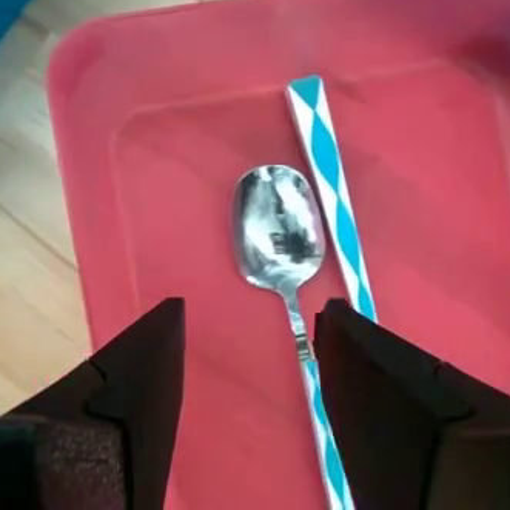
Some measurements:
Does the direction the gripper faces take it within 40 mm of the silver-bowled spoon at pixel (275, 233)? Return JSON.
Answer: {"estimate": true}
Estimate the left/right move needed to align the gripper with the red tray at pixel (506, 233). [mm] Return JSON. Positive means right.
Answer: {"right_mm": 117}
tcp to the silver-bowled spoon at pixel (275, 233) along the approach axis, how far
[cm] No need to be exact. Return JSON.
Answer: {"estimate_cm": 8}
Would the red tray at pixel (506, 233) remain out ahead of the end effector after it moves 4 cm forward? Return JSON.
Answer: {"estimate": true}
